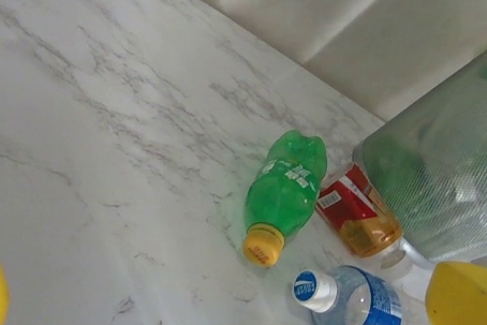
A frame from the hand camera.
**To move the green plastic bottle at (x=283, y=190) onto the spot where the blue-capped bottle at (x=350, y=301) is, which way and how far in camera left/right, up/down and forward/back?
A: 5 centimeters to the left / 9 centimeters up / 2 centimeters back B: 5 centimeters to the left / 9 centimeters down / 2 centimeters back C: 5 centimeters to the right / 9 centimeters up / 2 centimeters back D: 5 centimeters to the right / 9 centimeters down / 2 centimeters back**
D

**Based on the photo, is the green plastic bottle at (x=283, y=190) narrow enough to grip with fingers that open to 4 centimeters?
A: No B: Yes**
A

